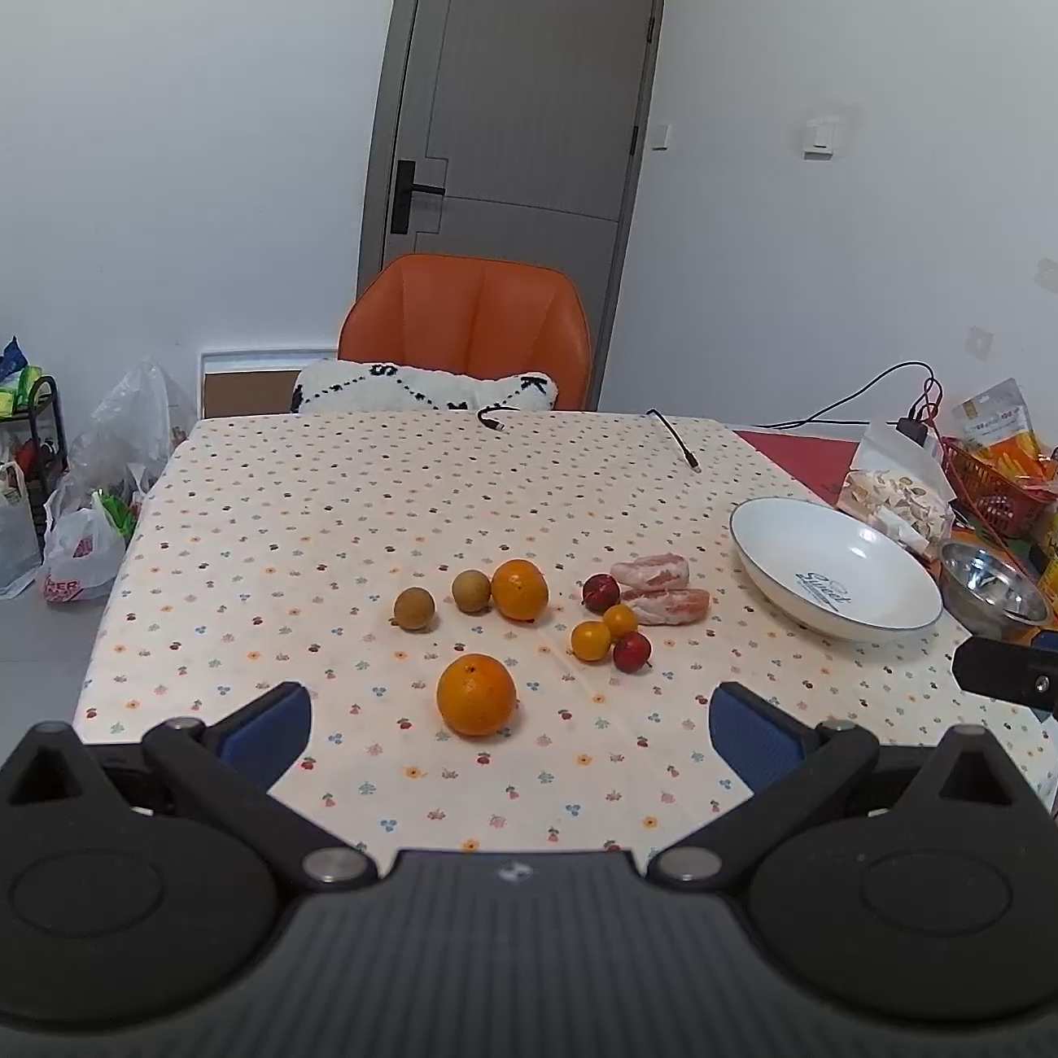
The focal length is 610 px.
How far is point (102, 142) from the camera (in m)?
1.162
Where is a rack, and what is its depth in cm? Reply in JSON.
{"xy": [45, 458], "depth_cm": 146.8}
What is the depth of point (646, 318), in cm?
183.9
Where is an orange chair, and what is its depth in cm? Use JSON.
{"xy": [468, 343], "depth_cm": 114.6}
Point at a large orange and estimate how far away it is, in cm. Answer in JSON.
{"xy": [476, 697], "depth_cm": 29.9}
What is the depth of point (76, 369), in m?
1.487
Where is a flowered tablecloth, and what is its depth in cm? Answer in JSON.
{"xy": [325, 522], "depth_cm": 47.4}
